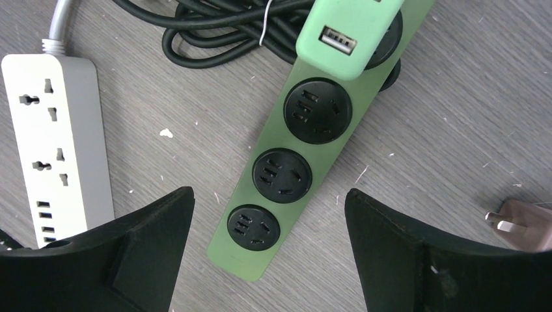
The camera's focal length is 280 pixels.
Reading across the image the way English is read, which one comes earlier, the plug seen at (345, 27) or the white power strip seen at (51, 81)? the white power strip
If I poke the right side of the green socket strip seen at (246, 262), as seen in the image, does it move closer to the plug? no
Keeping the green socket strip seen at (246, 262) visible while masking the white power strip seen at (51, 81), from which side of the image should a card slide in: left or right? left
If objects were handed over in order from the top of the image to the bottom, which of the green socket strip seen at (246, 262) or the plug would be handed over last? the green socket strip
